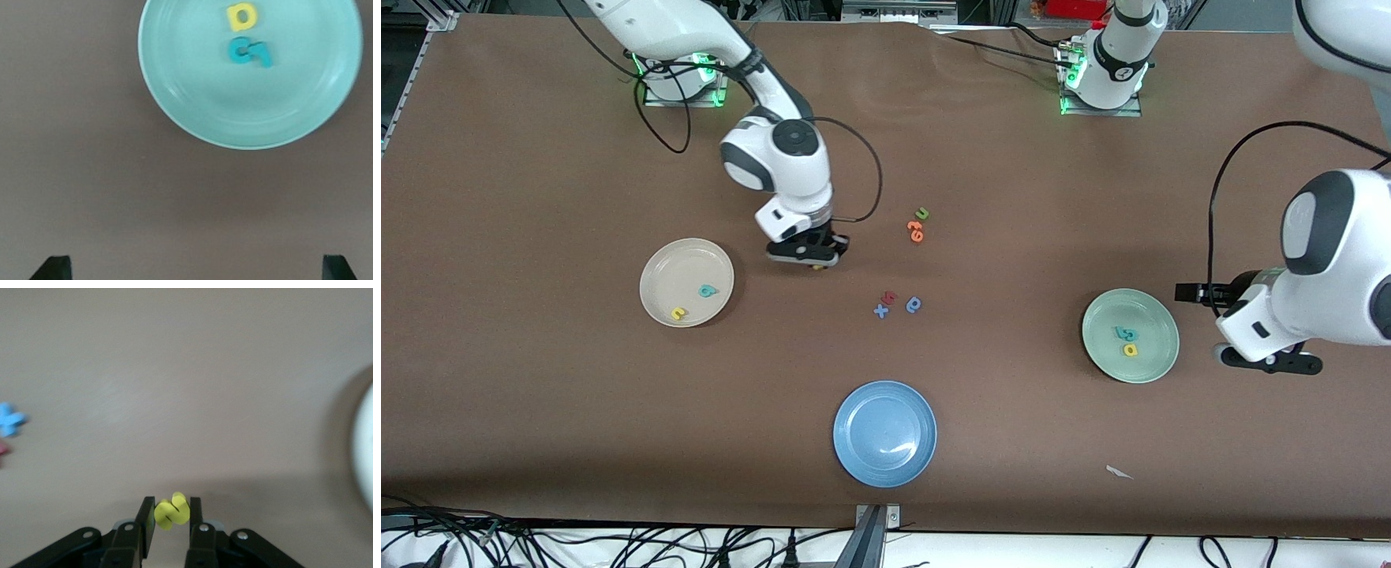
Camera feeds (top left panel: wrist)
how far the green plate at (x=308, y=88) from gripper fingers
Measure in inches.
Approximately 10.6 in.
